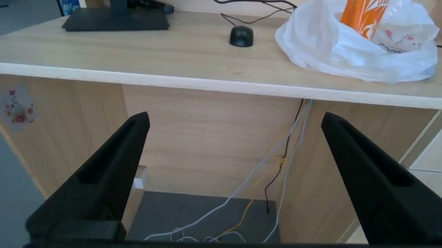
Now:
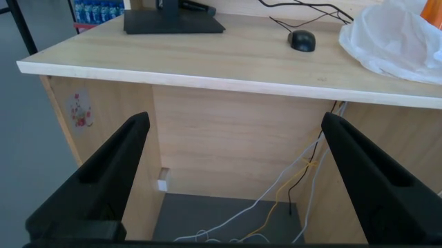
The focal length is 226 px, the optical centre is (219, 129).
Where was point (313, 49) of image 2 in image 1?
[250, 45]
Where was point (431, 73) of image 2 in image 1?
[345, 67]
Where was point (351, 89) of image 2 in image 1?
[266, 83]
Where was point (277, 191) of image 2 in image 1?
[251, 188]
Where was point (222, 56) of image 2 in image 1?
[149, 53]
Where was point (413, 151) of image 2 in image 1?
hidden
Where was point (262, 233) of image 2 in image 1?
[238, 231]
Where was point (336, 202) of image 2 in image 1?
[303, 199]
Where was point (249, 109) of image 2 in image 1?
[217, 106]
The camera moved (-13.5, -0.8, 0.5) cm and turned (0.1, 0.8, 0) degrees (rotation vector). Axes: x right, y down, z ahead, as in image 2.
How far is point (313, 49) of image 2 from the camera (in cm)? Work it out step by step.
Match in image 1: (250, 45)
Lens distortion: small
Corrected for the turn = (250, 45) rotated by (-0.1, -0.8, 0) degrees = (247, 46)
Disparity in x = 247 - 313 = -66 px
Pixels from centre = 247 - 219 = 28 px
Depth = (focal length * move right - pixels from centre * move ahead) / disparity = (226 * (-13.5) - 28 * 0.5) / (-66) = (-3051 - 14) / (-66) = -3065 / (-66) = 46.4 cm
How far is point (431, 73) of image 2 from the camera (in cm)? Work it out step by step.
Match in image 1: (345, 67)
Lens distortion: too large to triangulate
Depth by eye ~ 33.5 cm
